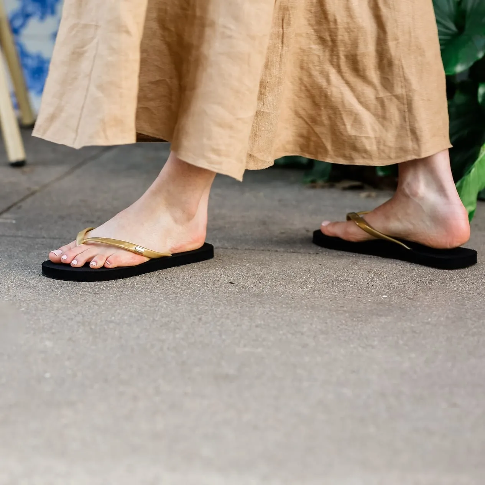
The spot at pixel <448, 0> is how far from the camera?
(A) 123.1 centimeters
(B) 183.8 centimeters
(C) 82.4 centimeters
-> (B) 183.8 centimeters
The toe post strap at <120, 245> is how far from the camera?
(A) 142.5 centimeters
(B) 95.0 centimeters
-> (A) 142.5 centimeters
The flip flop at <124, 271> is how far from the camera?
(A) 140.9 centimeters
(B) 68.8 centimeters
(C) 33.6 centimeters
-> (A) 140.9 centimeters
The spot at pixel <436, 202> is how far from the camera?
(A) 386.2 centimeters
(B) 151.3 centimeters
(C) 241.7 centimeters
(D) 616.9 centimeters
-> (B) 151.3 centimeters
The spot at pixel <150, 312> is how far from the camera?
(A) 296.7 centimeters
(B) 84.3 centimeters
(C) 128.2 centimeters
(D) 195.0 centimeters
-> (C) 128.2 centimeters
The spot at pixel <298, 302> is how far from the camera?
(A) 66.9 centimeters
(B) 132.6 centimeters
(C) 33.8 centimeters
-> (B) 132.6 centimeters
